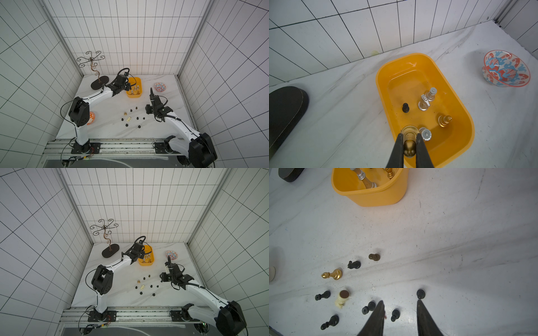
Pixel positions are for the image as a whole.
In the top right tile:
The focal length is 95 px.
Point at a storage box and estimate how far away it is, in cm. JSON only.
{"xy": [382, 81], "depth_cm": 26.2}
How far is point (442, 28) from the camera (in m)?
0.401
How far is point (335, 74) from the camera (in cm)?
30.9
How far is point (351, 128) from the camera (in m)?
0.244
